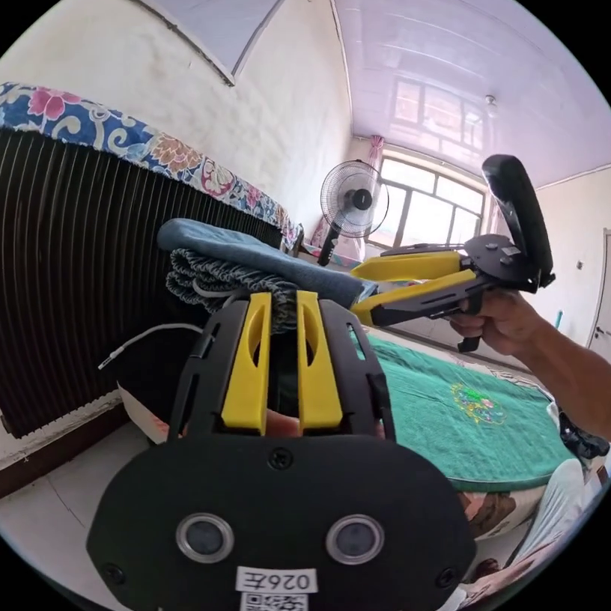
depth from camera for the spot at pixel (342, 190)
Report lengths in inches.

49.1 inches

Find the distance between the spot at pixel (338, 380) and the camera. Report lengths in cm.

7.6 centimetres

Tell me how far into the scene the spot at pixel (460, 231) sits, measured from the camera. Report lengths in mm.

3337 millimetres

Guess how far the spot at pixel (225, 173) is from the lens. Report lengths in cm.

62.6 centimetres

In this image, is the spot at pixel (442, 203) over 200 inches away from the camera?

no

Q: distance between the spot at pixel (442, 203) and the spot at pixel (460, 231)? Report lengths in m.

0.646 metres

